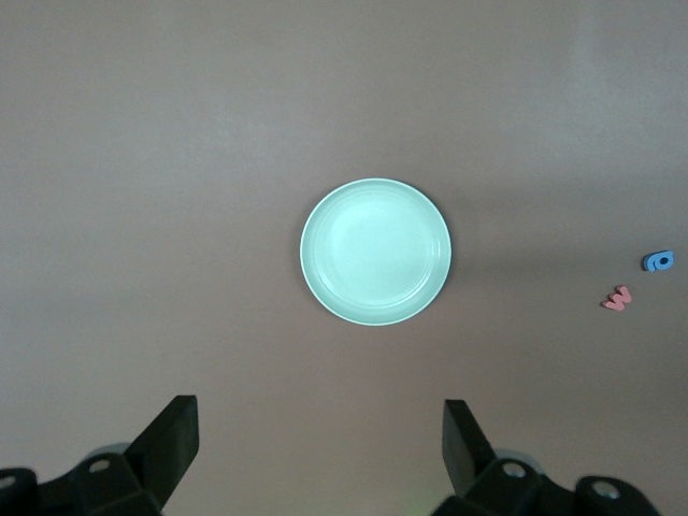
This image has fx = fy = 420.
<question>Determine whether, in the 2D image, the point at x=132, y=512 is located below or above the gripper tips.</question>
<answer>Below.</answer>
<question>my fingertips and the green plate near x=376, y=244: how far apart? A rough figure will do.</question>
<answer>42 cm.</answer>
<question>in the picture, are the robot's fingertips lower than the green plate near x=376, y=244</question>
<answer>Yes.</answer>
